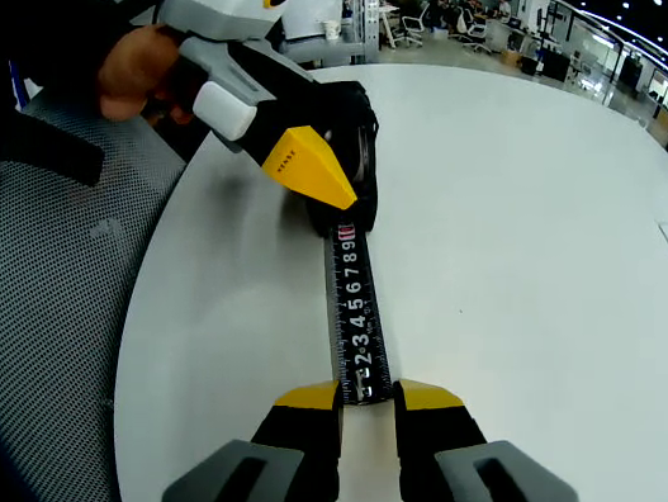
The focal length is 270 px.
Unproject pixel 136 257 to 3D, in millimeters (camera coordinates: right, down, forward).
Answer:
(-195, 6, 212)

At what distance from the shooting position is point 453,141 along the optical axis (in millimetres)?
240

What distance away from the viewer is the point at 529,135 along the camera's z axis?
0.816 ft

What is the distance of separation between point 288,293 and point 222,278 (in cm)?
5.1

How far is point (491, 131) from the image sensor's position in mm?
252

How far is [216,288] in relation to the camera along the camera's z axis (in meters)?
0.168

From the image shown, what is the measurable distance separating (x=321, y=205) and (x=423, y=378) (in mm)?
115

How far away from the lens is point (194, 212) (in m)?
0.218

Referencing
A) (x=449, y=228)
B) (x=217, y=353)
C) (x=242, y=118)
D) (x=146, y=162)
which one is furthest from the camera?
(x=146, y=162)

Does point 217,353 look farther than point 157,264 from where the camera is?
No

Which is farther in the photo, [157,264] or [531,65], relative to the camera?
[531,65]

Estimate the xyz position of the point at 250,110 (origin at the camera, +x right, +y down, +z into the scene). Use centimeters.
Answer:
(-4.1, -6.6, 11.1)

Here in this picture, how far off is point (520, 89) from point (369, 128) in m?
0.467

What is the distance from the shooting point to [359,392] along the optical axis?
109 mm

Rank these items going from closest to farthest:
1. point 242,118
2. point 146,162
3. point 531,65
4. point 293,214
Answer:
point 242,118, point 293,214, point 146,162, point 531,65

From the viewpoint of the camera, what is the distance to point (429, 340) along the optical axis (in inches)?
5.22

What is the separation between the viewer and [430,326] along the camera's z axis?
0.450ft

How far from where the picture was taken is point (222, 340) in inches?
5.76

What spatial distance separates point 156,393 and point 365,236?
0.177m

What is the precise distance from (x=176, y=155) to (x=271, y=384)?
0.921 feet

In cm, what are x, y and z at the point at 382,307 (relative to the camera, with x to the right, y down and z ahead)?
(2.7, 3.2, 14.8)

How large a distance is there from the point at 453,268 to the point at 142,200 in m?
0.291

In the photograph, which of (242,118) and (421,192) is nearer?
(242,118)
